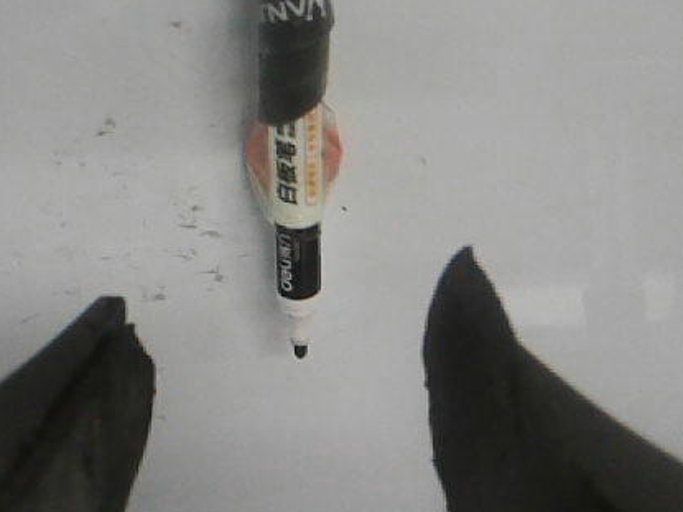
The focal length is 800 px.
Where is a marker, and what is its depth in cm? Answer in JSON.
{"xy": [295, 12], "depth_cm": 20.9}
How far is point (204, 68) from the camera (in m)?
0.246
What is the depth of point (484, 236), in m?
0.281
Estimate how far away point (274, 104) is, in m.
0.226
